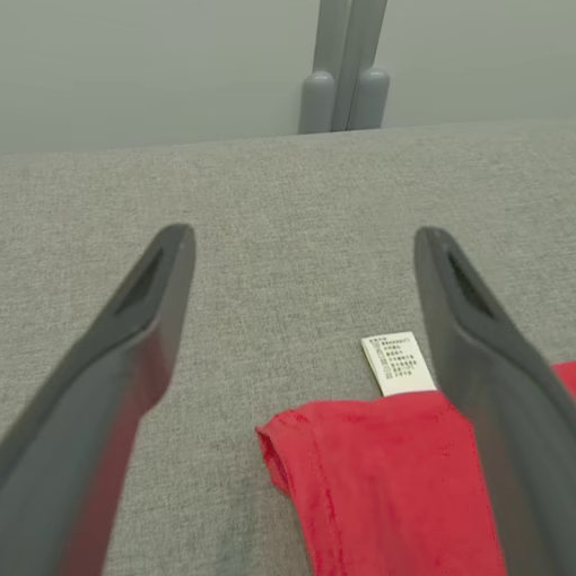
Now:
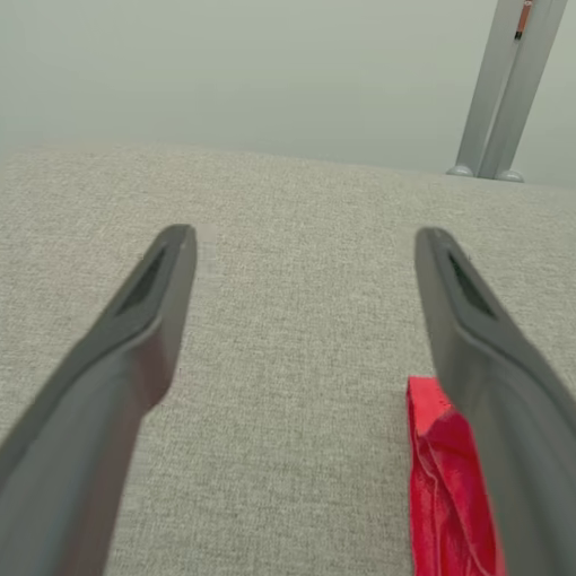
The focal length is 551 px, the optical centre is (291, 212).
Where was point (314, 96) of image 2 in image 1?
[128, 15]
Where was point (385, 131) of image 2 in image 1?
[226, 44]
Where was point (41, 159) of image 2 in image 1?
out of view
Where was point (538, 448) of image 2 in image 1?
on the gripper
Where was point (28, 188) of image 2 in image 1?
out of view
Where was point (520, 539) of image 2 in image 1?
on the gripper
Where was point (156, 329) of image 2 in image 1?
on the gripper
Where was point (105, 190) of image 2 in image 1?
out of view
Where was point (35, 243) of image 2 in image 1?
out of view
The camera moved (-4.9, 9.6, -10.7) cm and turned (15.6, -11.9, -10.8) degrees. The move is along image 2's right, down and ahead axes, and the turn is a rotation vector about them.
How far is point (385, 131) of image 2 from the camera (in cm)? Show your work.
In image 1: (226, 44)
Lens distortion: small
With the camera's turn undone = (226, 44) rotated by (-15.6, 11.9, 10.8) degrees = (359, 200)
Parallax in y = 200 - 131 = 69 px
Pixels from centre = 200 - 212 = -12 px
Depth = (focal length · move down - pixels from centre · move ahead) / parallax = (551 · 9.6 - (-12) · (-10.7)) / 69 = (5289.6 - 128.4) / 69 = 5161.2 / 69 = 74.8 cm
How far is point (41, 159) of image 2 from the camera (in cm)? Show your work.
In image 1: out of view, so can't triangulate
Depth ≈ 42.8 cm
